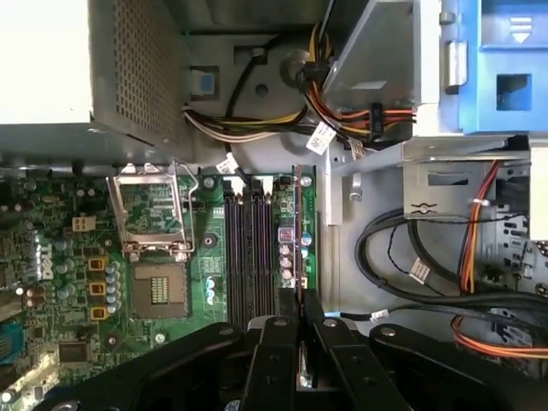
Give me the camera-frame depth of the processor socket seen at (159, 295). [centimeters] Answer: Approximately 25.3 cm.
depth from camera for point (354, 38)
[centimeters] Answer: Approximately 13.8 cm.
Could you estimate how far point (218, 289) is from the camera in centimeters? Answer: Approximately 25.5 cm.
